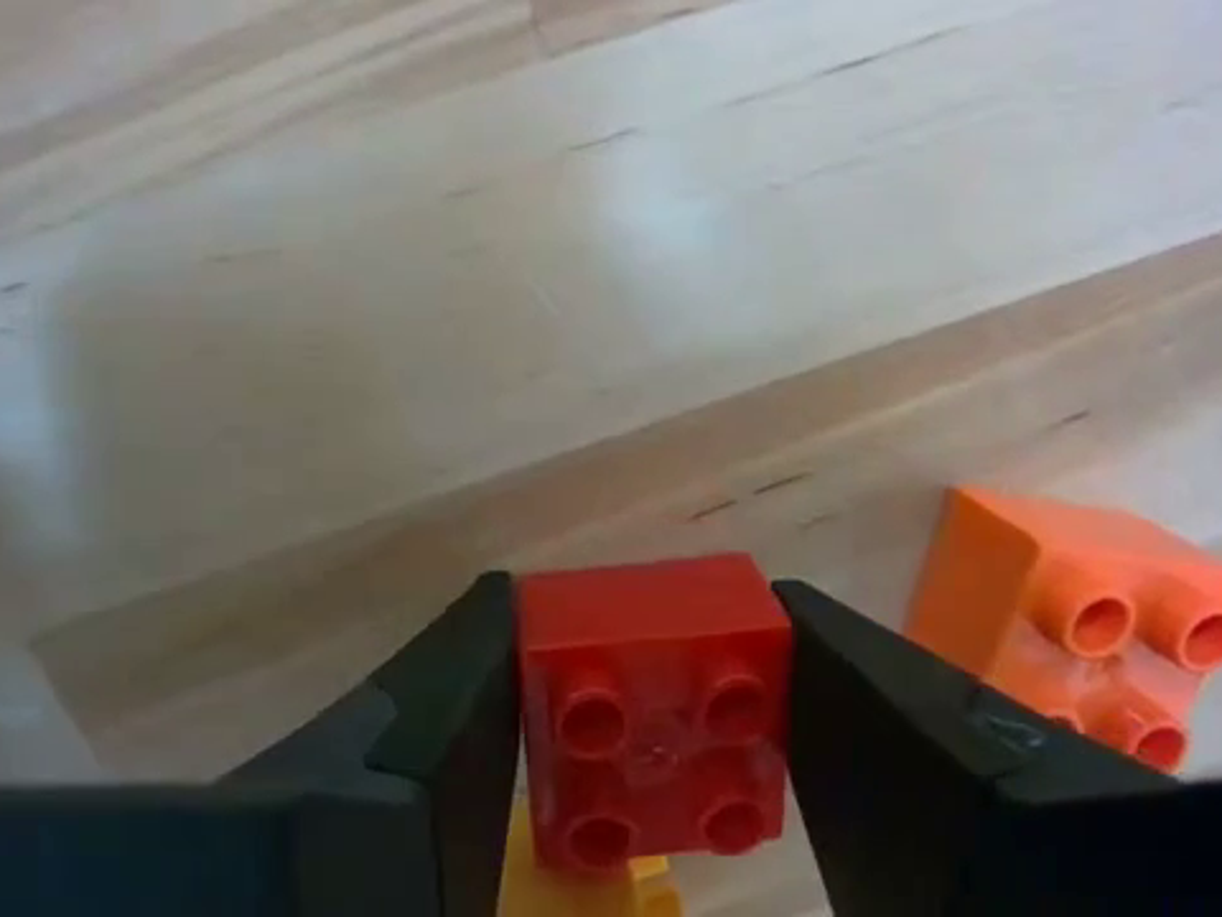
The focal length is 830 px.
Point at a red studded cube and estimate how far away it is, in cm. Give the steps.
Position in the image: (650, 727)
Edge pixels: (646, 564), (674, 853)
Apparent size = sqrt((674 - 646)**2 + (853 - 564)**2) = 290 px
True size ~ 3.3 cm
Depth = focal length * true size / apparent size = 830 * 3.3 / 290 = 9.4 cm
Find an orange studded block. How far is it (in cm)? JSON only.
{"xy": [1078, 625], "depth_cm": 10.2}
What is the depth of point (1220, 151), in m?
0.102
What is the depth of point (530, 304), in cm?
9.9
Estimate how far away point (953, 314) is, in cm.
10.5
